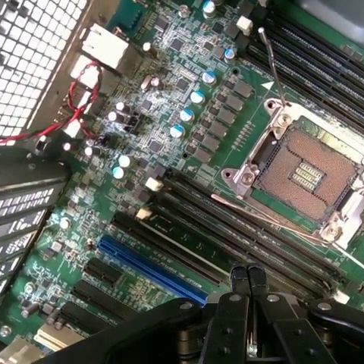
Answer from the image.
- What would you say the width of the bare CPU socket at column 304, row 173 is?
- 59 mm
